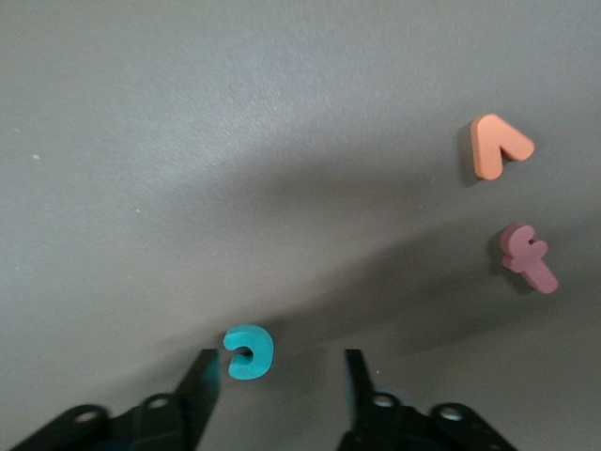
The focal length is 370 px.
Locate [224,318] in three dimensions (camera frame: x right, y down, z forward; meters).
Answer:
(-0.037, 0.042, 0.170)

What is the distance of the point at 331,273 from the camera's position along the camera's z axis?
0.165 metres

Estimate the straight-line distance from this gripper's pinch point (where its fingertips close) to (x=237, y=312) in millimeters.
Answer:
32

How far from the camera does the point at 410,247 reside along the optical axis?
0.163 metres

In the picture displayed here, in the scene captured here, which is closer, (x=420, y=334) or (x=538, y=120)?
(x=538, y=120)

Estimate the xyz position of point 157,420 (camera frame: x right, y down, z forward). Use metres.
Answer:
(-0.042, 0.055, 0.104)

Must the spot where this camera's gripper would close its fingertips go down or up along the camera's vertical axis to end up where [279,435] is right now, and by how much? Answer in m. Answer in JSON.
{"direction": "down", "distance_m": 0.042}

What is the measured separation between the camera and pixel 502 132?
5.82 inches

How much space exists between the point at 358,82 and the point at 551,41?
0.078 metres

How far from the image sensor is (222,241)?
163mm

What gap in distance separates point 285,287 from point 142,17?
12.7cm

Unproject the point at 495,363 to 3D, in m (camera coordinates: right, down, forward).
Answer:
(0.092, 0.064, 0.174)

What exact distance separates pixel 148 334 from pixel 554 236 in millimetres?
191

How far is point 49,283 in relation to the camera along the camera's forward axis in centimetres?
16.7

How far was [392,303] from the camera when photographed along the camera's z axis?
0.552 ft

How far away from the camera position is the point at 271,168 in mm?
156

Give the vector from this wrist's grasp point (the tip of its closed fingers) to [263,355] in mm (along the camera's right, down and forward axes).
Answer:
(-8, -5, 1)

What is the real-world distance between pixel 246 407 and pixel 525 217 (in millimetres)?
158

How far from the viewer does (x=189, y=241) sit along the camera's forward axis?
0.163 meters

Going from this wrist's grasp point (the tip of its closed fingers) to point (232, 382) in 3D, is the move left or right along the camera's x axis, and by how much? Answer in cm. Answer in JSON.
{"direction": "left", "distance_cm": 2.4}

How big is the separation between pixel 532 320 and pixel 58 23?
0.795 feet

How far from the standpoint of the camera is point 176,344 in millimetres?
173

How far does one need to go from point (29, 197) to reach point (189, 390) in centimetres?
11.3

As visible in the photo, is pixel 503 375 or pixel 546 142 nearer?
pixel 546 142
